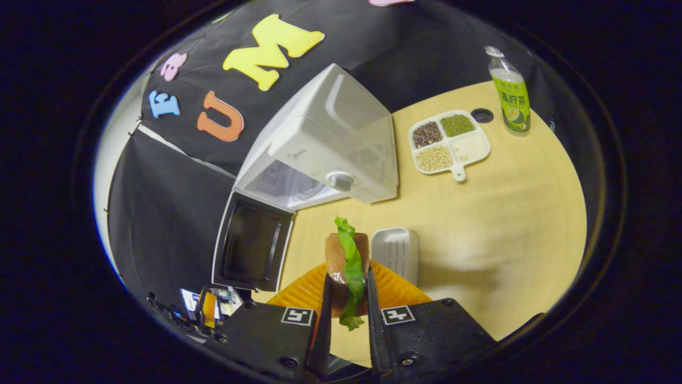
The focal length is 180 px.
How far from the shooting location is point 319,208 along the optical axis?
0.513 metres

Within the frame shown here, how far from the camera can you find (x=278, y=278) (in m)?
0.488

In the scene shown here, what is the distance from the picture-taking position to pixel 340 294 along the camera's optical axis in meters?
0.102

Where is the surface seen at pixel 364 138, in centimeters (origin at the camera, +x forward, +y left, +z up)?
(26.5, -3.6, 10.7)

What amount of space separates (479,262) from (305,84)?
734 mm

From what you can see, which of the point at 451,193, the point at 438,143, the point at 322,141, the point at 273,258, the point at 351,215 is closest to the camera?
the point at 322,141

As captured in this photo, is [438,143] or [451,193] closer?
[451,193]

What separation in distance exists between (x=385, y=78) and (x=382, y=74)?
1.8cm

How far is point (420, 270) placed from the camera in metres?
0.240

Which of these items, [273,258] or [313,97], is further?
[273,258]

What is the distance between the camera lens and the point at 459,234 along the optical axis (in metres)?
0.221

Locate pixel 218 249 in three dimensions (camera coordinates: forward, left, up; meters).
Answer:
(0.381, 0.368, -0.179)

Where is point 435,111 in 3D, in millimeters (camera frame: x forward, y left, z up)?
(354, -248, 257)

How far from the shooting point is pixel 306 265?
44.4 centimetres

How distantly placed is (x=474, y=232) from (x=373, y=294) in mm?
221

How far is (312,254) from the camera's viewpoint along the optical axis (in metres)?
0.449

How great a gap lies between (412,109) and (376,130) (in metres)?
0.231

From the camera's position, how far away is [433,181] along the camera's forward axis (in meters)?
0.296

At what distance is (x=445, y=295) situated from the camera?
0.185 m

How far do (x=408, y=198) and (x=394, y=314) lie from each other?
28.9cm

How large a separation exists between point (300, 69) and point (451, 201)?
63.4 centimetres

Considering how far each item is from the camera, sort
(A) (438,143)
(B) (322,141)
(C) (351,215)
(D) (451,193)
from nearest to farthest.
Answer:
(B) (322,141)
(D) (451,193)
(A) (438,143)
(C) (351,215)

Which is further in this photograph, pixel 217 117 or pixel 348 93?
pixel 217 117
